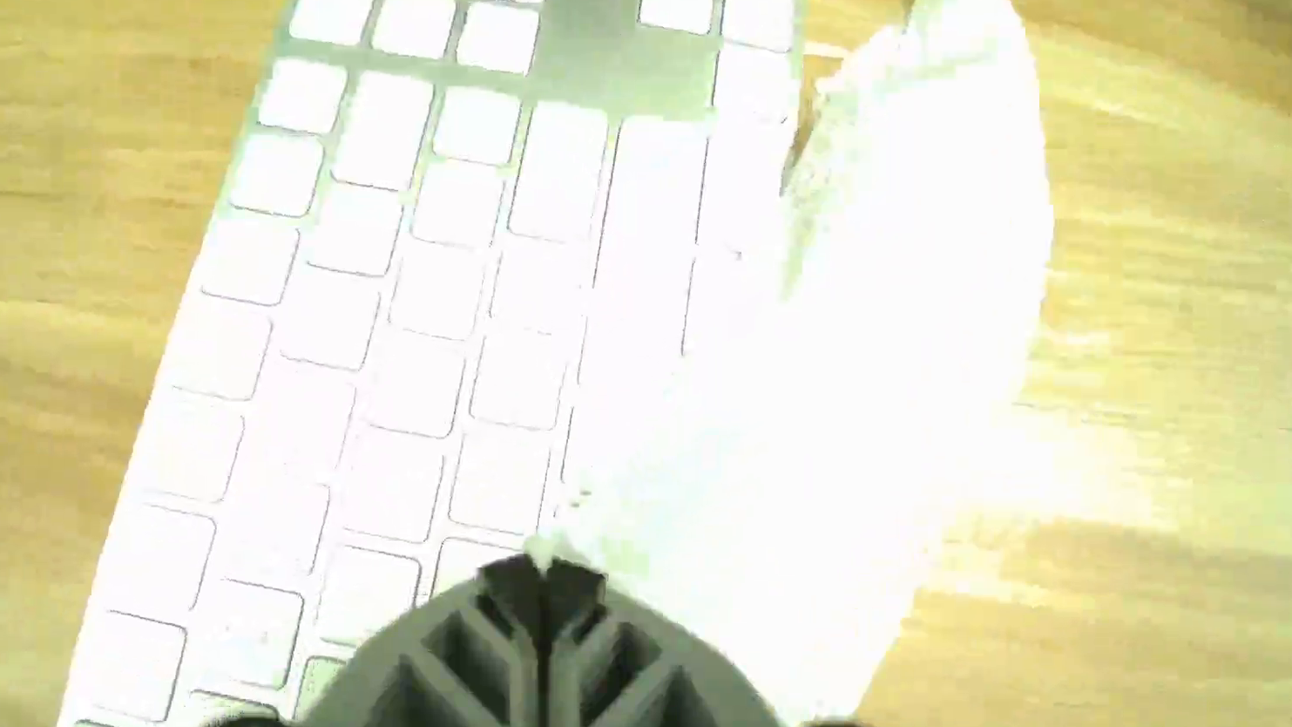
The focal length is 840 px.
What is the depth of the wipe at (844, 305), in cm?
16.4
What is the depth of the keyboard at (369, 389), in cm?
16.2
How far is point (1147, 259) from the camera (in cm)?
17.2
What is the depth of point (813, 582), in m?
0.148
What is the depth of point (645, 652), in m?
0.100
